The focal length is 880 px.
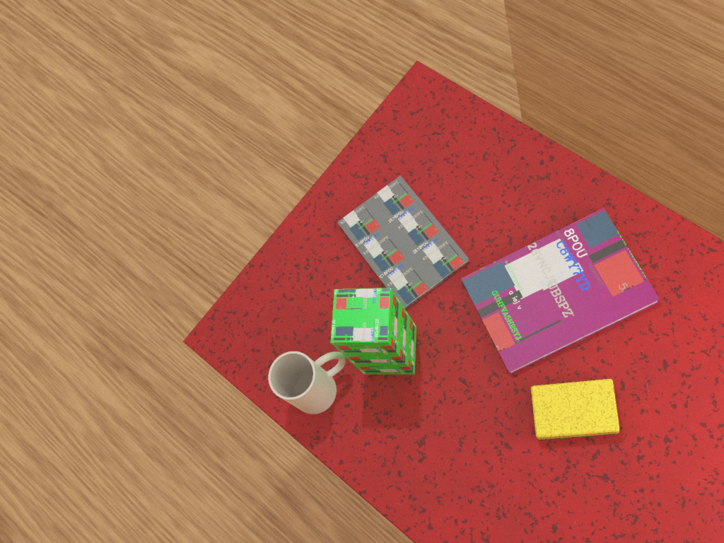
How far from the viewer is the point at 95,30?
2.533m

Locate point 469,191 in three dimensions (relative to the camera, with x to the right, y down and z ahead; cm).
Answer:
(16.3, -12.0, 132.5)

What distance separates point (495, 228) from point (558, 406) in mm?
284

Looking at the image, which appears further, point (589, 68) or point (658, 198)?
point (658, 198)

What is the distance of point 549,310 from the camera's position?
1.220 metres

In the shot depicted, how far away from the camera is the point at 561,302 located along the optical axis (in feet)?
4.001

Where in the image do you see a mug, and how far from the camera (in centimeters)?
(298, 378), 128.7 centimeters

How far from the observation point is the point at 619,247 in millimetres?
1226

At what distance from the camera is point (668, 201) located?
1.802 meters

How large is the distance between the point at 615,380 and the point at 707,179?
0.609 meters

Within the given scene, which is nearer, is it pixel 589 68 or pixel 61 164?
pixel 589 68

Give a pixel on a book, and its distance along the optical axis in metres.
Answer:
[558, 290], 1.226 metres

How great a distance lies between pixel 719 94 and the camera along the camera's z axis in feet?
4.446

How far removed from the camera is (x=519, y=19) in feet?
5.210

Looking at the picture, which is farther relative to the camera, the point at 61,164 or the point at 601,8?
the point at 61,164

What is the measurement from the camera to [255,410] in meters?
2.026

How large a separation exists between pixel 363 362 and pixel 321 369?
63mm

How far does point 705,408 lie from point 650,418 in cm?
7.0

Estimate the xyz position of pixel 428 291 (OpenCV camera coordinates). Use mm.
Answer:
(97, 30, 1287)
